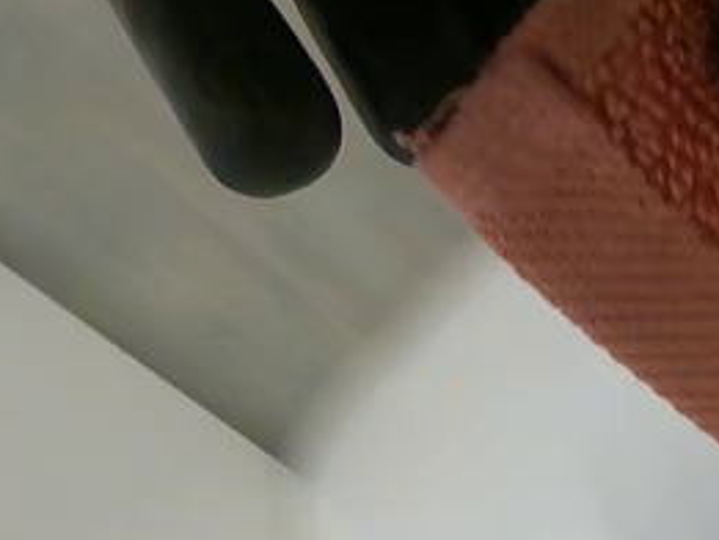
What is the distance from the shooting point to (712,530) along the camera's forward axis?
0.32 meters

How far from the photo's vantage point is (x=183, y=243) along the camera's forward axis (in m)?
0.72

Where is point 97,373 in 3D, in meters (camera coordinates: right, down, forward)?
(-0.138, 0.054, 0.624)

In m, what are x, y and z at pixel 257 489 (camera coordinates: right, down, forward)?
(-0.053, 0.119, 0.622)

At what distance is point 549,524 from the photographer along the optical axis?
384 millimetres

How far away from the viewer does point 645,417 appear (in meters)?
0.38

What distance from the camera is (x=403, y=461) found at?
497 mm

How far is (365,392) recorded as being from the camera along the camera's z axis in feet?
1.90

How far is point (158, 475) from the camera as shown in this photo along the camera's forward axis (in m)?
0.58

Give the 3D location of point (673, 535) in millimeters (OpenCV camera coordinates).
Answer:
(97, 83, 331)

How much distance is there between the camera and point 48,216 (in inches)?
27.94

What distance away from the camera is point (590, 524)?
0.36 meters
